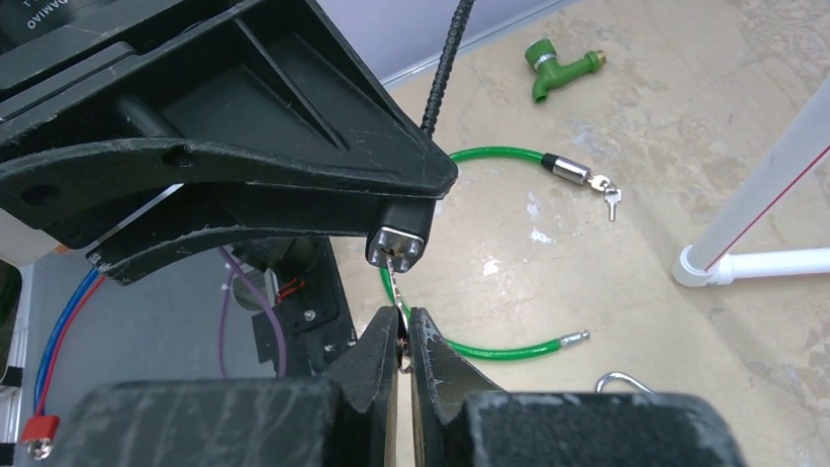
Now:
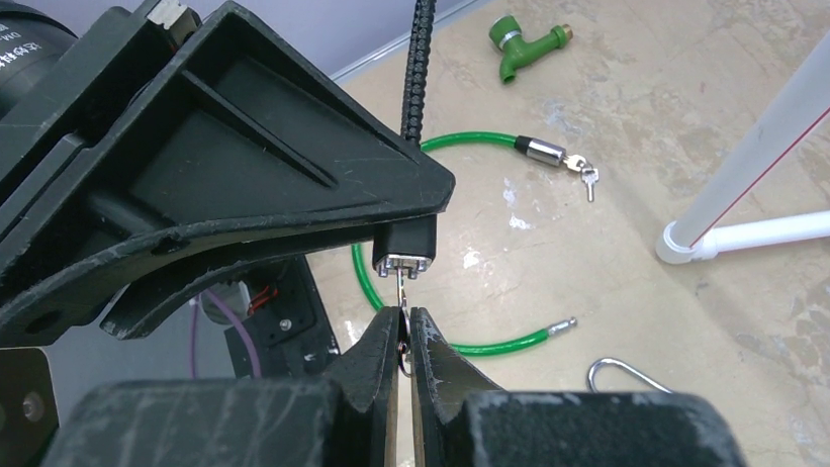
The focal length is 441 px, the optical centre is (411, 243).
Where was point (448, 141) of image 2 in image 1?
[478, 153]
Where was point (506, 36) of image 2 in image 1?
[541, 58]
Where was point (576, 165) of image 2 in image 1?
[600, 185]
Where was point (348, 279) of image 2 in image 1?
[371, 277]
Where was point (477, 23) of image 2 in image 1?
[514, 44]
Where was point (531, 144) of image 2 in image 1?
[557, 161]
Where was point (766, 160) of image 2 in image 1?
[777, 187]
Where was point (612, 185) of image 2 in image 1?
[634, 207]
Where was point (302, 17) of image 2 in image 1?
[349, 29]
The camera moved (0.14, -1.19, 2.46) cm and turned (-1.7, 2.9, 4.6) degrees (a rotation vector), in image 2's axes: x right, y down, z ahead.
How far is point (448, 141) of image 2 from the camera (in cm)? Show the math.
Match in image 1: (478, 153)
Lens distortion: small
With the camera's turn undone = (478, 153) rotated by (1.7, -2.9, -4.6) degrees = (448, 136)
Parallax in y = 136 - 141 = -5 px, too small to triangulate
Estimated depth ≈ 55.9 cm
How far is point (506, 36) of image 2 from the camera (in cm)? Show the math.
Match in image 1: (541, 58)
Lens distortion: small
With the camera's turn undone = (541, 58) rotated by (1.7, -2.9, -4.6) degrees = (503, 36)
Parallax in x = 503 - 506 = -3 px, too small to triangulate
Estimated depth ≈ 56.1 cm
